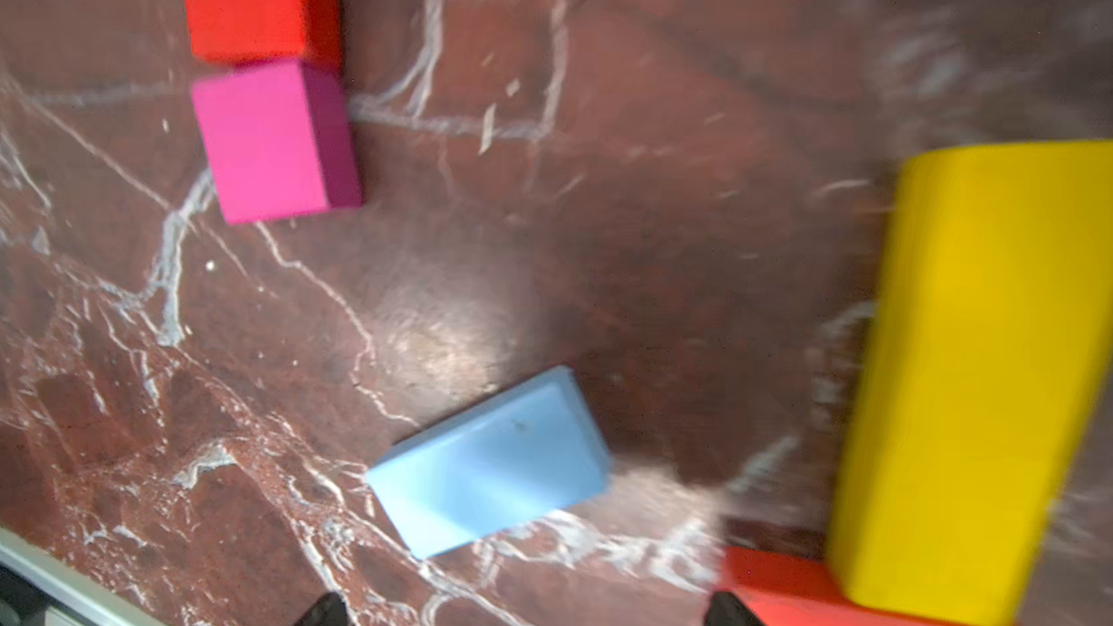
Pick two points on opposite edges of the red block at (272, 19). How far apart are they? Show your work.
Physical size ≈ 3.2 cm
Opposite edges: (187, 19), (338, 19)
Size in the image = 338 - 187 = 151 px
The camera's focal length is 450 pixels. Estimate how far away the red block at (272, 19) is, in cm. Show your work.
Distance from the camera = focal length × physical size / size in the image = 450 × 3.2 / 151 = 9.5 cm
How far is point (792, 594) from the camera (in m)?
0.106
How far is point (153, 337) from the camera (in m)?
0.146
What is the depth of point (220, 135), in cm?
10.5
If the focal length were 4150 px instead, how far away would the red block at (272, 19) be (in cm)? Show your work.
Distance from the camera = focal length × physical size / size in the image = 4150 × 3.2 / 151 = 87.9 cm
